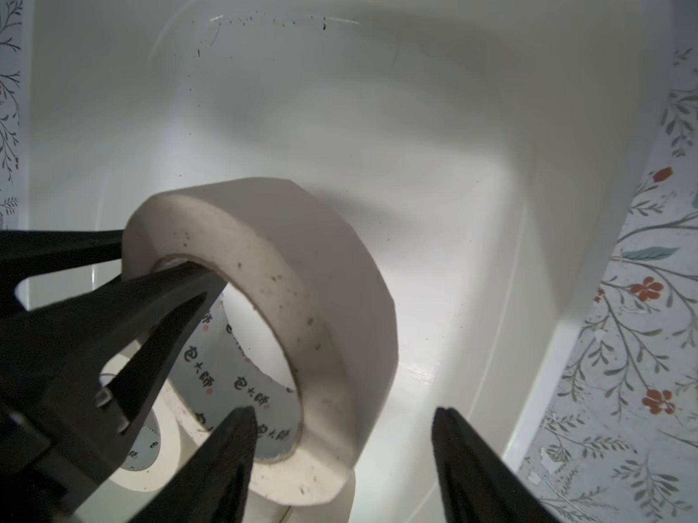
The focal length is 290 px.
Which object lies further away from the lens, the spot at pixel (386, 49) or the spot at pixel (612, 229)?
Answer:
spot at pixel (386, 49)
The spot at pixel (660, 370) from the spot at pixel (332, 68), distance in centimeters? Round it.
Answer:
30
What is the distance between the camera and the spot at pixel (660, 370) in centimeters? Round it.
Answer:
20
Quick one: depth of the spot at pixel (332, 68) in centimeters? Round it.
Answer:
22
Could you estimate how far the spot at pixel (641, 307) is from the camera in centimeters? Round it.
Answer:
20
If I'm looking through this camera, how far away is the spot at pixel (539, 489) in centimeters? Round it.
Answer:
24
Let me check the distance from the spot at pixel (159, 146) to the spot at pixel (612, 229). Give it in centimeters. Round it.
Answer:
33
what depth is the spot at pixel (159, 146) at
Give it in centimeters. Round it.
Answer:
27
